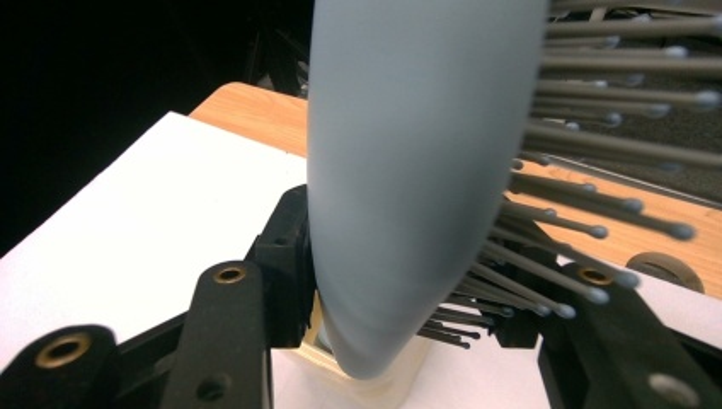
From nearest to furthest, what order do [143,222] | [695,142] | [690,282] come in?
[690,282] < [143,222] < [695,142]

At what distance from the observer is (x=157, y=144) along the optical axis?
442mm

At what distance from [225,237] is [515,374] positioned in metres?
0.26

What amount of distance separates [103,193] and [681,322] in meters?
0.53

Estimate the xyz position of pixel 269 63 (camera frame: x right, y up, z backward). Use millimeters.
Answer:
(-343, 532, -1400)

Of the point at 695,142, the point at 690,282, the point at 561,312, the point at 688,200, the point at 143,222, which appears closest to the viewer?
the point at 561,312

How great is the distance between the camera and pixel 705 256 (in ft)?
0.94

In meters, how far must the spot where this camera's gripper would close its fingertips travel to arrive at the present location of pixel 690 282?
0.29

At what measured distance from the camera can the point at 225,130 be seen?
0.44 m

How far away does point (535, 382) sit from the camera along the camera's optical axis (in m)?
0.24

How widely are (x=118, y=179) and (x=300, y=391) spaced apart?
0.32 m

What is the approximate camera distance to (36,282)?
0.35 meters

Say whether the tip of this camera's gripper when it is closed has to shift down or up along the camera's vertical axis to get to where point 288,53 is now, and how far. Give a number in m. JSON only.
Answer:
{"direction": "up", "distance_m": 0.581}

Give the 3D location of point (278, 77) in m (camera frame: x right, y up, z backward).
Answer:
(-0.319, 0.493, -1.439)

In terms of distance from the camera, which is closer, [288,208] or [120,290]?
[288,208]

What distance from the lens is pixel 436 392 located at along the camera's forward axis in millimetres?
242

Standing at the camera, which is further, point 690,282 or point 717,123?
point 717,123

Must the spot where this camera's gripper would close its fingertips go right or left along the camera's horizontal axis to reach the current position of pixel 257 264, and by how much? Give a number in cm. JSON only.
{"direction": "left", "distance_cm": 3.0}

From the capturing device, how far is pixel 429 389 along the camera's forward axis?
9.59 inches

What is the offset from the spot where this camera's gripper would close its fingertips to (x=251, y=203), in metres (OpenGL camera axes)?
(-0.116, 0.007, -0.252)

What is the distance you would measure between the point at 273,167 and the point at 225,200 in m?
0.06

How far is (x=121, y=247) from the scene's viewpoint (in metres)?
0.36

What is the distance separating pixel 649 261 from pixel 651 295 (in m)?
0.04

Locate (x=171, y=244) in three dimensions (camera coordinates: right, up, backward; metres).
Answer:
(-0.179, -0.038, -0.348)

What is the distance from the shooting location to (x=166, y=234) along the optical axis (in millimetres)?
357

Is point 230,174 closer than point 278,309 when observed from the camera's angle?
No
